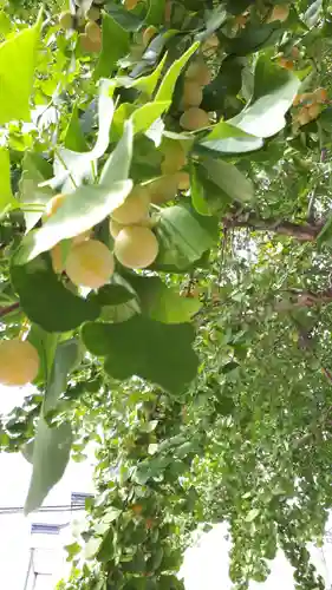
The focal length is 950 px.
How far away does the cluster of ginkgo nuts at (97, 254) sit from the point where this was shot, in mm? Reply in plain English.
The distance from the camera to the cluster of ginkgo nuts at (97, 254) comes out to 501 millimeters.
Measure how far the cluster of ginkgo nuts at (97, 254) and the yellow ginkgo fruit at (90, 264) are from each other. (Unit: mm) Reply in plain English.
As the crow flies, the cluster of ginkgo nuts at (97, 254) to the yellow ginkgo fruit at (90, 264) is 8 millimeters.
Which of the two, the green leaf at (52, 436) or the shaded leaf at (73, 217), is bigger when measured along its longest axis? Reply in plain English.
Between the green leaf at (52, 436) and the shaded leaf at (73, 217), the one that would be longer end to end is the green leaf.
